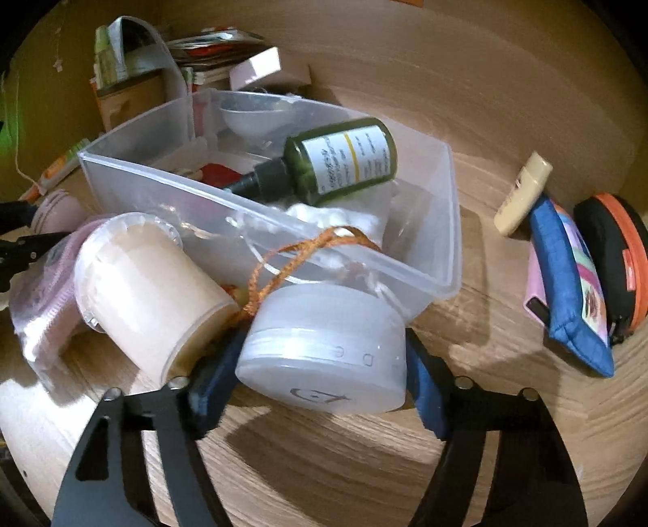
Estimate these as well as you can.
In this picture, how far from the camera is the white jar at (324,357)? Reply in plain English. 7.1 cm, roughly.
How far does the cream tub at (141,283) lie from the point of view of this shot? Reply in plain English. Approximately 7.6 cm.
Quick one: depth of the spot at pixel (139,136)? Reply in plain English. I'd estimate 15.6 cm.
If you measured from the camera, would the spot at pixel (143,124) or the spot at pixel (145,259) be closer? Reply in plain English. The spot at pixel (145,259).
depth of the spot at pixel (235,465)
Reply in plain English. 8.6 cm.
